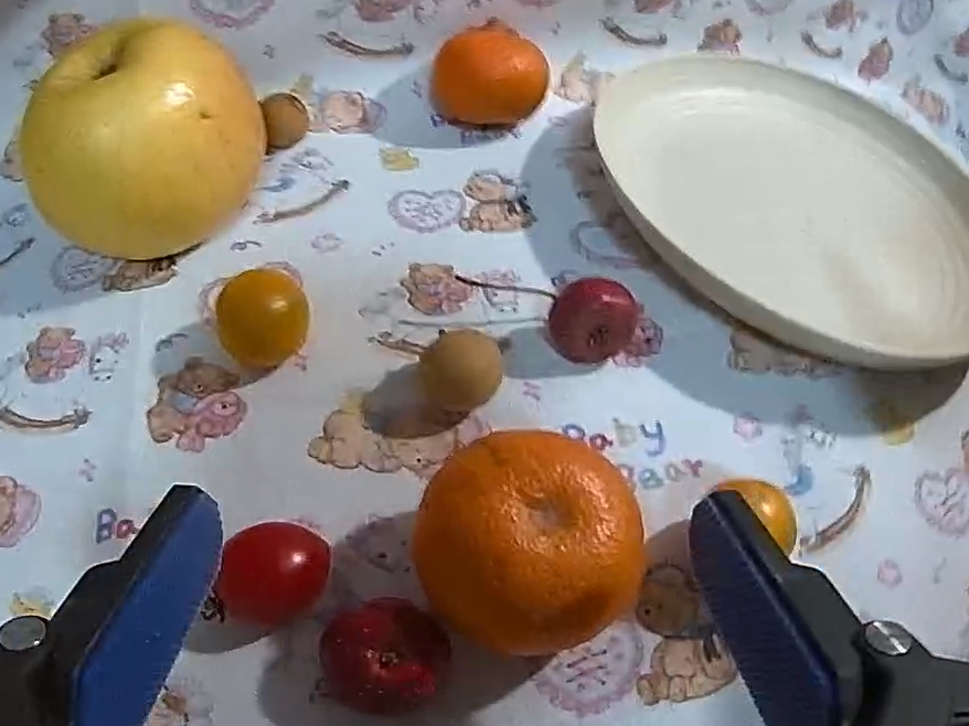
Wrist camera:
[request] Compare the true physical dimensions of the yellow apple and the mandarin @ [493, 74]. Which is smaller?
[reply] the mandarin
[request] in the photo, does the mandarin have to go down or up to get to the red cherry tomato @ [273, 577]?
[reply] down
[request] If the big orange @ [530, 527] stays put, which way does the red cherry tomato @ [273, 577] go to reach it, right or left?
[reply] right
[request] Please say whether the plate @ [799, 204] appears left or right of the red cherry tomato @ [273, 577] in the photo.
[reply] right
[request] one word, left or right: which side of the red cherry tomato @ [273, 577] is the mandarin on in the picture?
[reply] right
